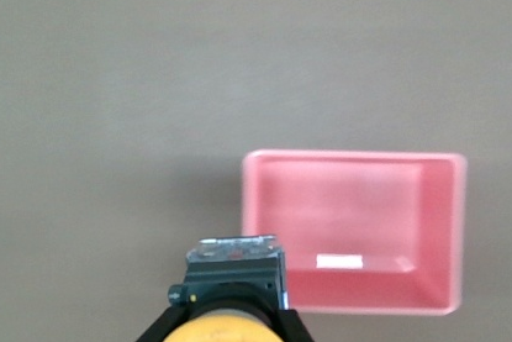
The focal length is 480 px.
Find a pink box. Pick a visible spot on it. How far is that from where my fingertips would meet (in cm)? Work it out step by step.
Where the fingertips would meet: at (234, 335), depth ≈ 16.4 cm
Pink box: at (368, 224), depth ≈ 38.9 cm
Ahead = object depth − fingertip depth = 38.9 − 16.4 = 22.5 cm
Right of the fingertips ≈ 9.4 cm
Down from the fingertips ≈ -0.9 cm
Distance = √(ahead² + right² + down²) = √(22.5² + 9.4² + (-0.9)²) = 24.4 cm
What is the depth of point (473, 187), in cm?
38.9
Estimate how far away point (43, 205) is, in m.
0.398
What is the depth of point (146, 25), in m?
0.389
